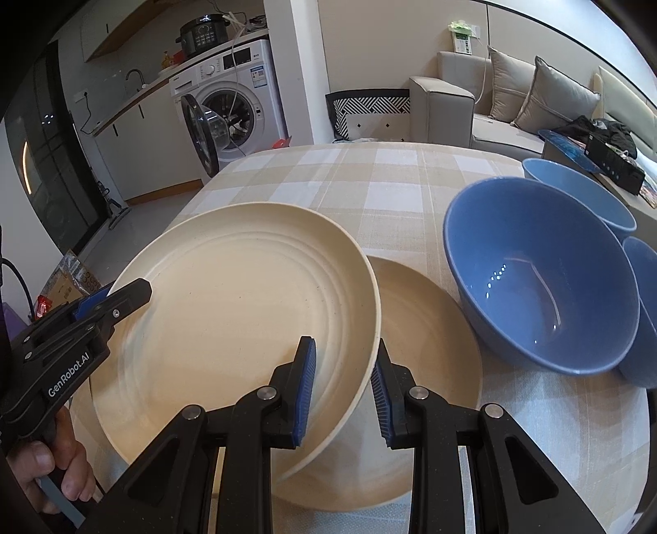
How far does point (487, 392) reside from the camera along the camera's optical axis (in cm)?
15.2

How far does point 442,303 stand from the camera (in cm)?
17.4

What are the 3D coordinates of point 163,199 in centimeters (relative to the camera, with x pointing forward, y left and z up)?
(155.4, 140.4, 66.7)

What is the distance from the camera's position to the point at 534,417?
0.423 ft

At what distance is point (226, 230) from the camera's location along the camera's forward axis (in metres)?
0.18

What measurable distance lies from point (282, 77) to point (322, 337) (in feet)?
4.12

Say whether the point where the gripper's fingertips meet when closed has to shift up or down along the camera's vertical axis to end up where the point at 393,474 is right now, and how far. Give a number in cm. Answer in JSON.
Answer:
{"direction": "down", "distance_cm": 7.9}

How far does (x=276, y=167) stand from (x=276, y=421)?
1.528 feet

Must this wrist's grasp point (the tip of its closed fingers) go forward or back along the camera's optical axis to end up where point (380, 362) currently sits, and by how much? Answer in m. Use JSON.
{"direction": "back", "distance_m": 0.030}

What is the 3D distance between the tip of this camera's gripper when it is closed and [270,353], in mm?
41

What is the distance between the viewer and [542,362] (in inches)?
3.40

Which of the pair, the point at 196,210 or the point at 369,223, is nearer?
the point at 369,223

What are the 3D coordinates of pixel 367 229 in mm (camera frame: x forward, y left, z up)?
(284, -31, 62)

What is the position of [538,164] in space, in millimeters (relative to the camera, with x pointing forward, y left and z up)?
(223, -259, 155)

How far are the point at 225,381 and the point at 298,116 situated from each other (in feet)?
4.14

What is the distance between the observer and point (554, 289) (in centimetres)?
16.8

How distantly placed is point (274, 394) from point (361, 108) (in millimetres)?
1753

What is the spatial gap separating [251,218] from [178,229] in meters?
0.07

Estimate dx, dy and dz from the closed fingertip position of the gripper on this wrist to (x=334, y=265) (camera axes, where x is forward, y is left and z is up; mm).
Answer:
(23, 4, 47)

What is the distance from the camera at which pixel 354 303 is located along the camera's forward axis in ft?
0.44

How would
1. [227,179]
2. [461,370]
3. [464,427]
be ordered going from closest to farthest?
[464,427] < [461,370] < [227,179]

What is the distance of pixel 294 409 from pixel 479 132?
45.12 inches

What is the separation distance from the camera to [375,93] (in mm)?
1259

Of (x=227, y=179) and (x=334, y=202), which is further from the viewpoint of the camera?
(x=227, y=179)

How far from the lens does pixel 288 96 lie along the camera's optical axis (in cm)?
93.8

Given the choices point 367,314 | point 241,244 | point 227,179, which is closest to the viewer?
point 367,314

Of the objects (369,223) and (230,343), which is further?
(369,223)
